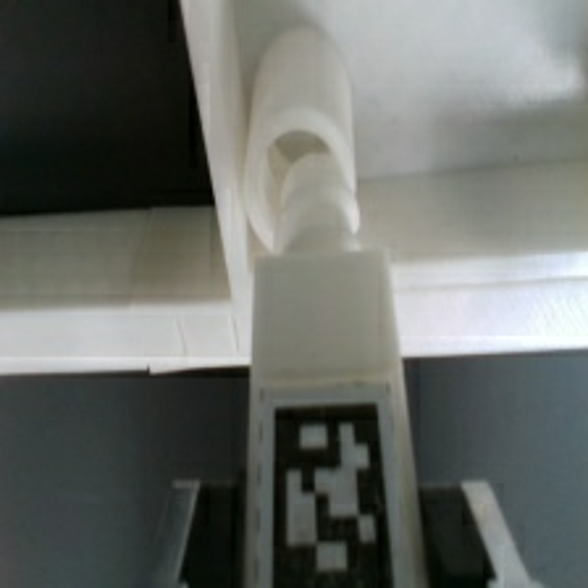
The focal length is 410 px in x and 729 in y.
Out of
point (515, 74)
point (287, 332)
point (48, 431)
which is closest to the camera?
point (287, 332)

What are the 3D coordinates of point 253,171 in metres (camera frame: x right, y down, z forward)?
(-0.013, -0.019, 0.119)

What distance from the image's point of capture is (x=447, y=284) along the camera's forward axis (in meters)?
0.136

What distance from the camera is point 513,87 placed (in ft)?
0.441

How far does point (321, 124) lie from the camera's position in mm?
110

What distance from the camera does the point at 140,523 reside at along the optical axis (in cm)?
27.9

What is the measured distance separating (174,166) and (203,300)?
1.29 inches

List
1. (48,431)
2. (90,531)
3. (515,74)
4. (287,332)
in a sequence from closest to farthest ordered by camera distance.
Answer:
(287,332)
(515,74)
(48,431)
(90,531)

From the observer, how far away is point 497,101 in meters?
0.137

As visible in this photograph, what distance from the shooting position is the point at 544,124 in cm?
13.9

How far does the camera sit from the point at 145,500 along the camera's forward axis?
26.6cm

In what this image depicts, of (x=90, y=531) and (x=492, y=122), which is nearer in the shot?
(x=492, y=122)

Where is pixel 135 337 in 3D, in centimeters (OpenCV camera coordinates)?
(-5.9, 1.0, 15.0)

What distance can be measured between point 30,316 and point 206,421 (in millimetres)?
99

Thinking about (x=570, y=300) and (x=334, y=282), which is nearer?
(x=334, y=282)

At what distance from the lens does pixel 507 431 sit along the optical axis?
0.223 meters

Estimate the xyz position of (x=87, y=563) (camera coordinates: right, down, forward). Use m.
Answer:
(-0.156, 0.114, 0.308)

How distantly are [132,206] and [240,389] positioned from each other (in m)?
0.078

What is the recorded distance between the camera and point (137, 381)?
215mm

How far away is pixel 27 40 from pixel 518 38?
156mm

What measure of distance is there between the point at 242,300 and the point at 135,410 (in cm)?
11.5

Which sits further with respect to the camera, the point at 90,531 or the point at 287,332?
the point at 90,531

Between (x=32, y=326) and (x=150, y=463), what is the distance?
111 millimetres
